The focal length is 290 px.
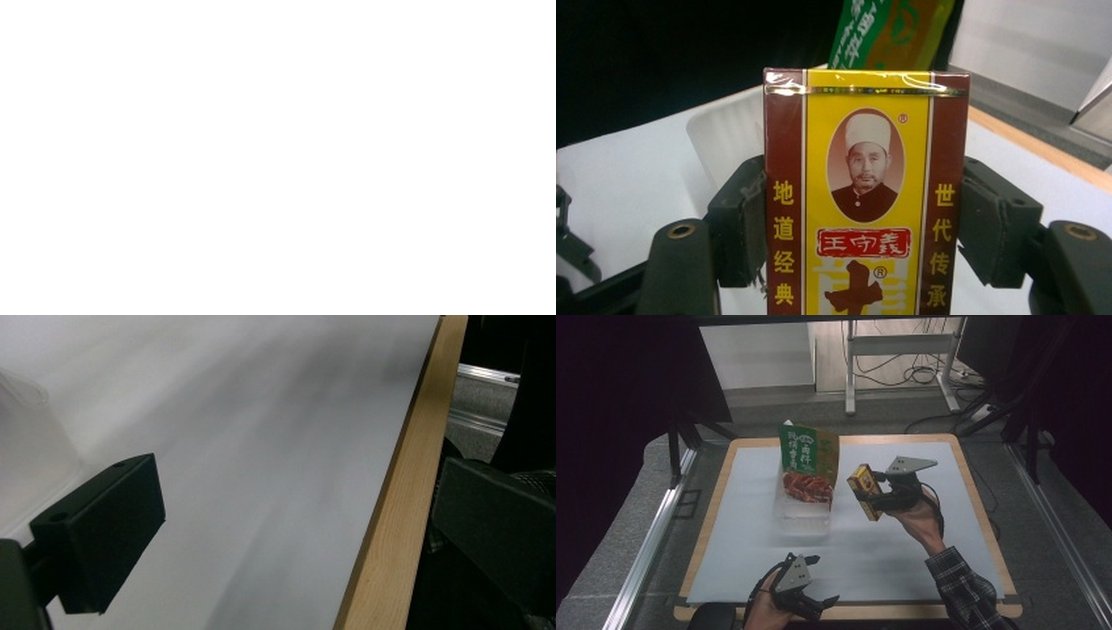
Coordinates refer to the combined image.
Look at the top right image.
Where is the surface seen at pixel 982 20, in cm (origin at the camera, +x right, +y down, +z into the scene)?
(79.7, -73.0, 151.0)

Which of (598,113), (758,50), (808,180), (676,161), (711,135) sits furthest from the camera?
(758,50)

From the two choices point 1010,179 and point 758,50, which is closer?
point 1010,179

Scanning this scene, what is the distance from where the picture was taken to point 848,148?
0.081 m

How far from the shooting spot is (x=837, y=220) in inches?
3.28

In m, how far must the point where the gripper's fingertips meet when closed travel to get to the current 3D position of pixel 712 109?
0.224

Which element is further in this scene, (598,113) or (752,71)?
(752,71)

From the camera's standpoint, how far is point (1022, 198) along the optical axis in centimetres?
6.9

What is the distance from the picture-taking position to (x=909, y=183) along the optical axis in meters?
0.083

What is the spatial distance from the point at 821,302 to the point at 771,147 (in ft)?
0.160

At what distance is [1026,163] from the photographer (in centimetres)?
33.8

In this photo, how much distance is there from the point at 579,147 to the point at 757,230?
0.463 meters

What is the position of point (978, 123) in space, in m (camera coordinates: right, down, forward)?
(0.221, -0.052, 0.432)

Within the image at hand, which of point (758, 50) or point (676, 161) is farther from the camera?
point (758, 50)

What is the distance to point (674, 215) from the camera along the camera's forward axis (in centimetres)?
30.2

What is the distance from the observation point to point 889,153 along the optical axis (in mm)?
82

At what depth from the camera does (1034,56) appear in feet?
4.593

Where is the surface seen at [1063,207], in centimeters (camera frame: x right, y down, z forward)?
(23.5, 5.2, 28.9)

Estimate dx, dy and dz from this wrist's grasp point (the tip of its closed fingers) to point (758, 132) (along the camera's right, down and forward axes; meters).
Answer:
(-0.094, -0.034, 0.214)

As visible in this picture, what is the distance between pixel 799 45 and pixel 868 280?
140.2 cm

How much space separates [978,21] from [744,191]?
1824 mm

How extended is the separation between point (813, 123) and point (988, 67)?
6.038 feet

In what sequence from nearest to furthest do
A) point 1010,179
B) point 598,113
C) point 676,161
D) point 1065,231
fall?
1. point 1065,231
2. point 1010,179
3. point 676,161
4. point 598,113

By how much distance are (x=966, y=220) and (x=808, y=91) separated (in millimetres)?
58

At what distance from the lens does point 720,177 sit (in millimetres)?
311

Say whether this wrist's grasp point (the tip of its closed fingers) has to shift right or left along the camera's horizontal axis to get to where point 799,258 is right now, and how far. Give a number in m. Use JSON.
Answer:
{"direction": "left", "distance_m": 0.019}

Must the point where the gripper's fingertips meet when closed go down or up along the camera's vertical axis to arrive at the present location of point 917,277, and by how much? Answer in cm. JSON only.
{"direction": "down", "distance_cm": 3.0}
